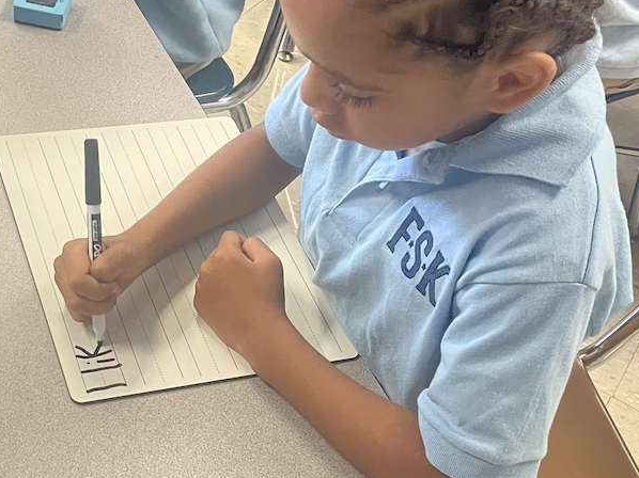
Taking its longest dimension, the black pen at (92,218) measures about 0.142m.
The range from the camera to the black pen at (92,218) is 1.161m.
